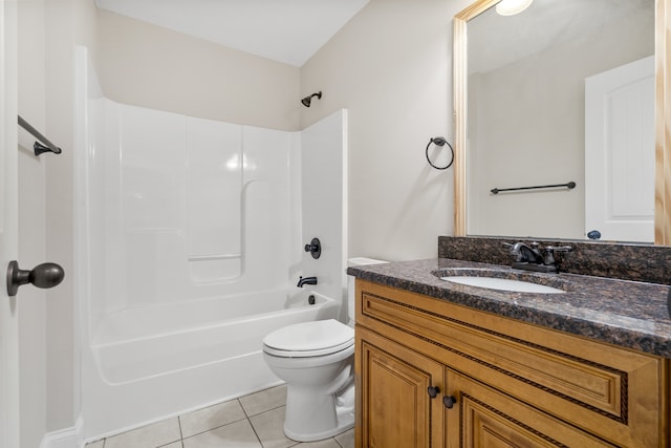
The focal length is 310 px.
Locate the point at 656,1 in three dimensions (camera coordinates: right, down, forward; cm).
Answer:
(100, -69, 96)

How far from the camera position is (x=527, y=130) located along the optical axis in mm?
1290

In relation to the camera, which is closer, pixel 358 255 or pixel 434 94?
pixel 434 94

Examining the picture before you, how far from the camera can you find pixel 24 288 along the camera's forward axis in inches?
46.4

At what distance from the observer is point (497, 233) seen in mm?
1348

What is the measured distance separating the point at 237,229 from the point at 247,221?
106mm

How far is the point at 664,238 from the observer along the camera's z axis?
924 mm

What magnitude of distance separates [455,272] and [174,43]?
2650 millimetres

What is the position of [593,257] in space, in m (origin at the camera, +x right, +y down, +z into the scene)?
(0.85, 0.11, 1.02)

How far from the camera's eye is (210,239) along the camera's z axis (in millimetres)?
2504

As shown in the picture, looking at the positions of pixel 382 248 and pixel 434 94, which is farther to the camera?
pixel 382 248

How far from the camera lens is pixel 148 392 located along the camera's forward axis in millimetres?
1654

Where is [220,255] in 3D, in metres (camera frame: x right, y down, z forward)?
(-0.95, 0.26, 2.54)

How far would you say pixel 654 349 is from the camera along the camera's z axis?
1.61 ft

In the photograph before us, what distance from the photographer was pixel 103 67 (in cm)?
218

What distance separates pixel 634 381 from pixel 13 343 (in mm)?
1093

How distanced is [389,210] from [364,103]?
30.6 inches

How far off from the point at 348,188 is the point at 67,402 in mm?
1913

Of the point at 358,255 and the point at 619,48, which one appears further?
the point at 358,255

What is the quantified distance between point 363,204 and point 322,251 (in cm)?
61

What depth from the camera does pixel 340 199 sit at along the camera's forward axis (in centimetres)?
229

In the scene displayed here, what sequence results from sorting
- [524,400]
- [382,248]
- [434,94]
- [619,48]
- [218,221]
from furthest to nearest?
[218,221] → [382,248] → [434,94] → [619,48] → [524,400]

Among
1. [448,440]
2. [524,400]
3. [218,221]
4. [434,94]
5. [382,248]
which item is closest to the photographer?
[524,400]
